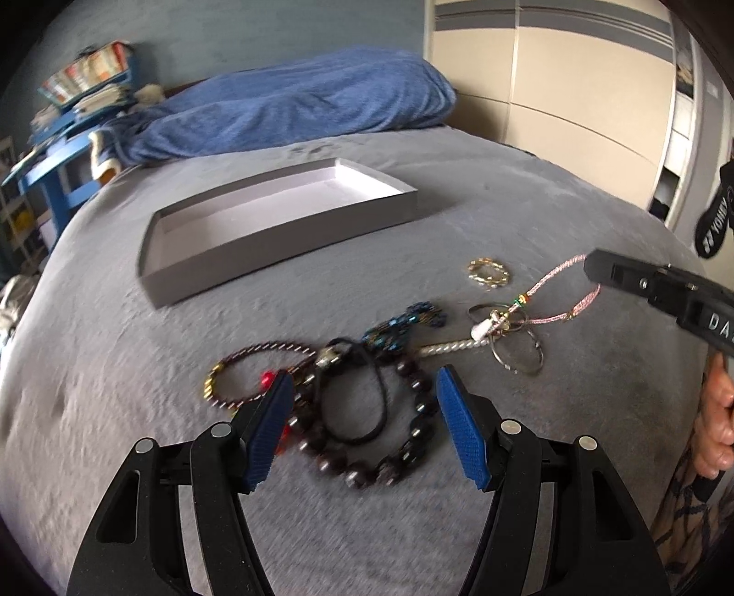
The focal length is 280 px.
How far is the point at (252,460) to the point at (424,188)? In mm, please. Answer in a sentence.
That's roughly 419 mm.

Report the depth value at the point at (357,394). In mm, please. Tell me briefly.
154 mm, roughly.

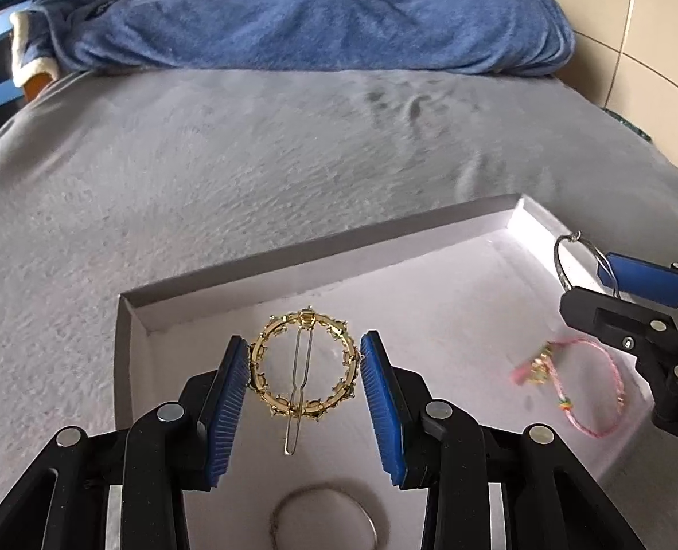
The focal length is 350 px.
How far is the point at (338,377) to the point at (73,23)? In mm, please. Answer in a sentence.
That's roughly 856 mm.

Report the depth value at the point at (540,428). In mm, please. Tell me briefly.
67 mm, roughly.

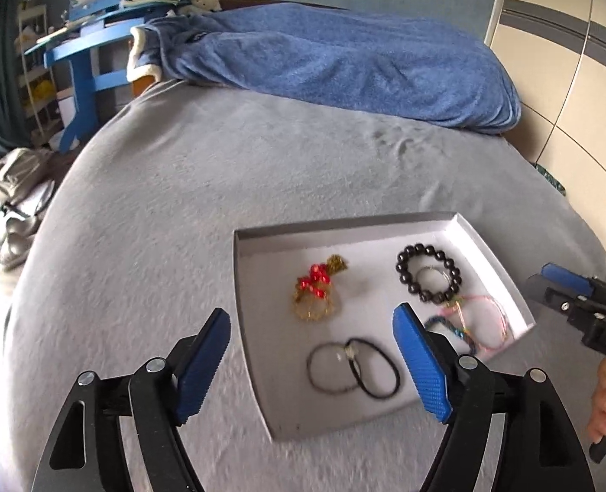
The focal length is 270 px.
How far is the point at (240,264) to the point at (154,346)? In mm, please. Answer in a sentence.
That's roughly 118 mm.

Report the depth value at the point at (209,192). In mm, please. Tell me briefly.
338 mm, roughly.

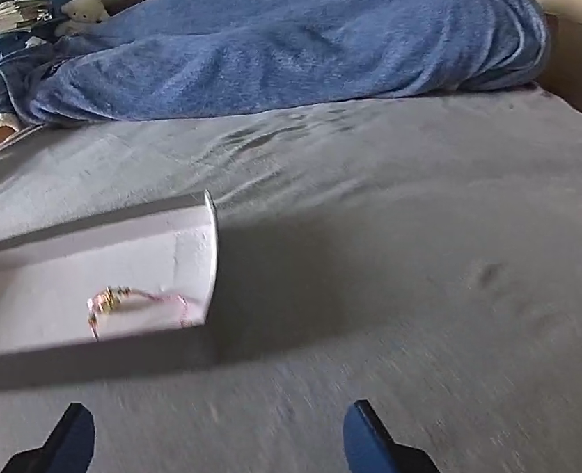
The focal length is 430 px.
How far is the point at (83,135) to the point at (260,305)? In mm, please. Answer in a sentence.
That's roughly 771 mm.

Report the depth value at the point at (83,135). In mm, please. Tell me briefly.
868 mm, roughly.

